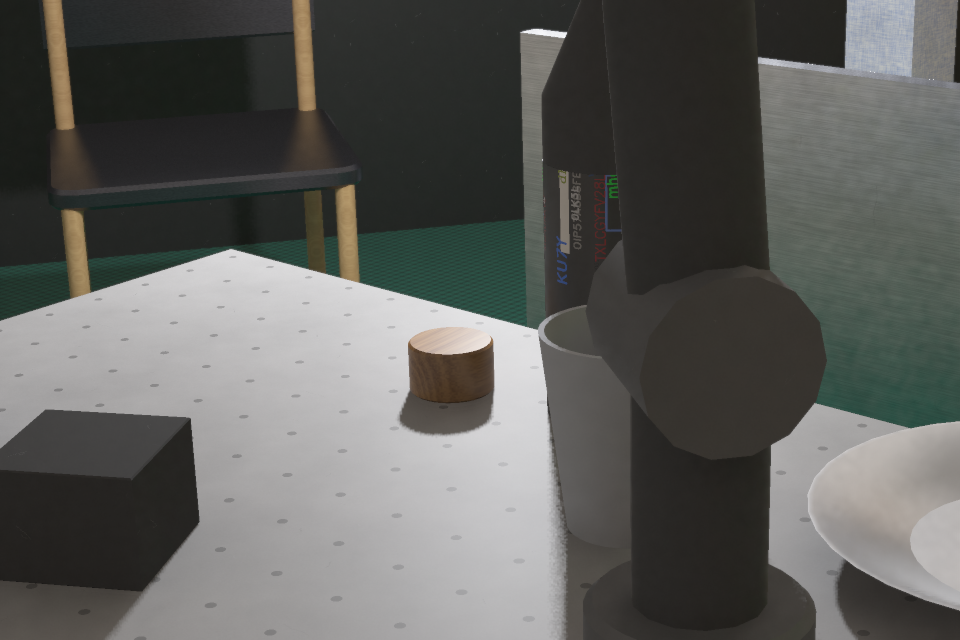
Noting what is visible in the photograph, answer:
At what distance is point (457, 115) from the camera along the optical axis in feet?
12.719

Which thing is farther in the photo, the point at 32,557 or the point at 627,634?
the point at 32,557

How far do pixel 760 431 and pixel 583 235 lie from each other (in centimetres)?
30.9

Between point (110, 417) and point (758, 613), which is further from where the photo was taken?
point (110, 417)

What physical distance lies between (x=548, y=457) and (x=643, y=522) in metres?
0.260

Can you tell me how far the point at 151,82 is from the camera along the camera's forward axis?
3.714 metres

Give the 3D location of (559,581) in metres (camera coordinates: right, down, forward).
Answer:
(0.037, 0.123, 0.872)

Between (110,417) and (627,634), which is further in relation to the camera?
(110,417)

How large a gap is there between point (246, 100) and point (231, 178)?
4.052 ft

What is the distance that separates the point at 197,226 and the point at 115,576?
2999 millimetres

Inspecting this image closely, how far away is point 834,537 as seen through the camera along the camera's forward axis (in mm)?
858

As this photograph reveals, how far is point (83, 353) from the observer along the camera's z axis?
3.907 feet

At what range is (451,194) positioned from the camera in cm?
392.9

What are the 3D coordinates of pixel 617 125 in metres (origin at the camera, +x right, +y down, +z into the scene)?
(0.052, -0.074, 0.701)

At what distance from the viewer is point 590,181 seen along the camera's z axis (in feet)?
3.258

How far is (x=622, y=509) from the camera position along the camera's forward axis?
0.893 meters

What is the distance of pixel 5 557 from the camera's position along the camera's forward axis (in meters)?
0.884
